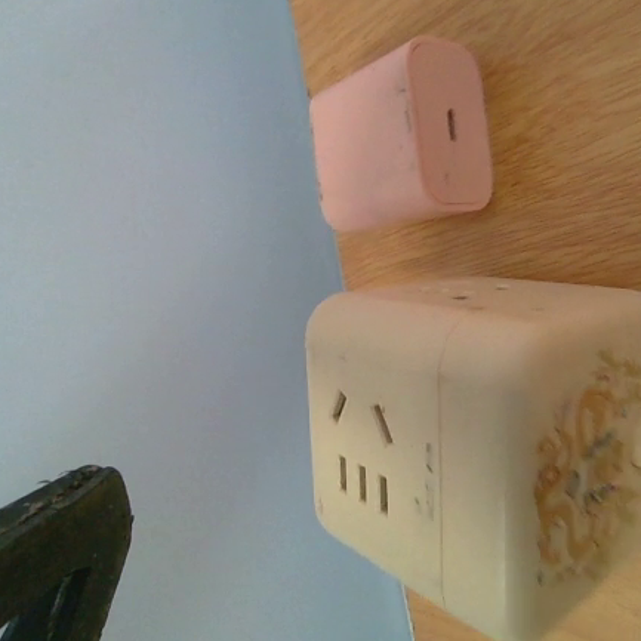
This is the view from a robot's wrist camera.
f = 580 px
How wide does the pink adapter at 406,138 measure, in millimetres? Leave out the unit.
47
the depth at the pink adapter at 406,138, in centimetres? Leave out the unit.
13.6
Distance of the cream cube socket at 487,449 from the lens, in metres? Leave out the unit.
0.088
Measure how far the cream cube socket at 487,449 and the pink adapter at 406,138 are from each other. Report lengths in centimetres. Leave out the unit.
7.8
